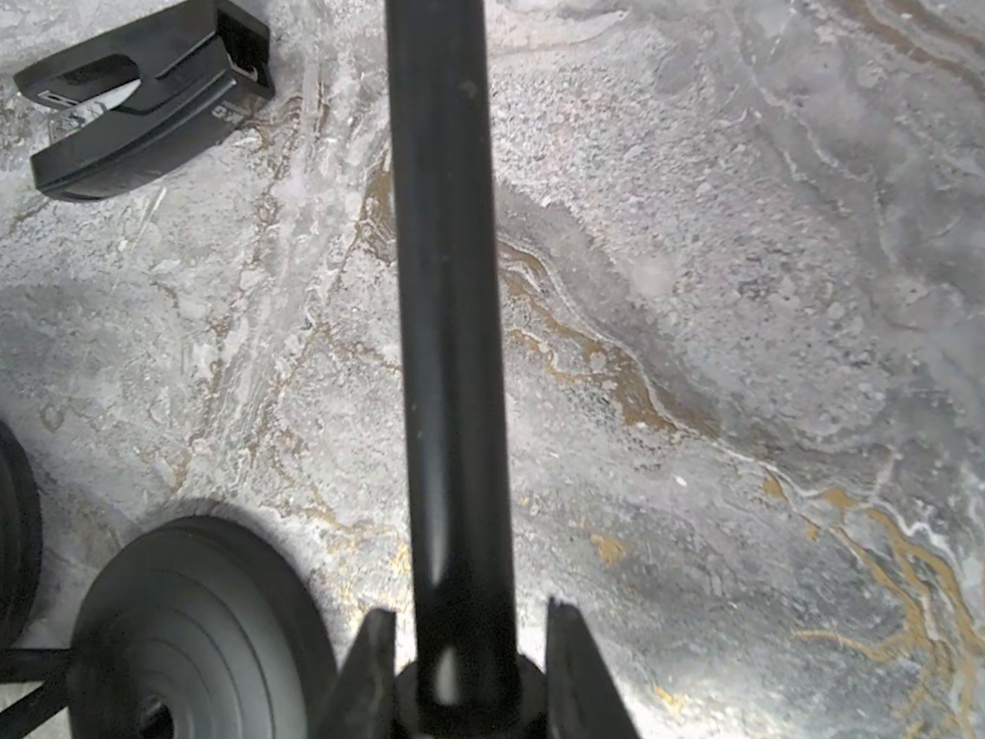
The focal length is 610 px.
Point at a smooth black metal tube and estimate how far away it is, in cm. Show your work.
Position in the image: (435, 24)
Edges: (401, 311), (498, 306)
Size in pixels = sqrt((498 - 401)^2 + (311 - 306)^2) = 97 px
Real size: about 1.3 cm
Distance = focal length * real size / size in pixels = 610 * 1.3 / 97 = 8.2 cm
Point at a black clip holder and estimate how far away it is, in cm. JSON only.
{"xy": [194, 51], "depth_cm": 21.3}
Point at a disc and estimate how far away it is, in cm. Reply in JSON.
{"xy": [200, 642], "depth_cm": 20.7}
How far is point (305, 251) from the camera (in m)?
0.22
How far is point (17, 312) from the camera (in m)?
0.28
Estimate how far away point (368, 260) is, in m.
0.21
